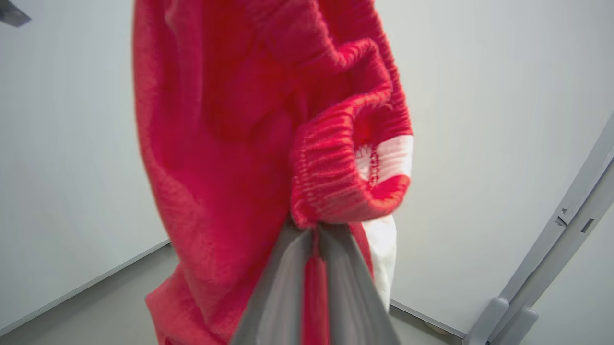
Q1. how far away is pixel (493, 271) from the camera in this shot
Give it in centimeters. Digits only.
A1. 58

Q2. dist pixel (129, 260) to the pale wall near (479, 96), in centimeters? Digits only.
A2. 100

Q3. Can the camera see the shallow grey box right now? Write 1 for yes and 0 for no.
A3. 0

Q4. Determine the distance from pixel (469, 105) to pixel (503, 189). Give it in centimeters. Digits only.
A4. 21

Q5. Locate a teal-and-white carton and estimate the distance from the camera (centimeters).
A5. not in the image

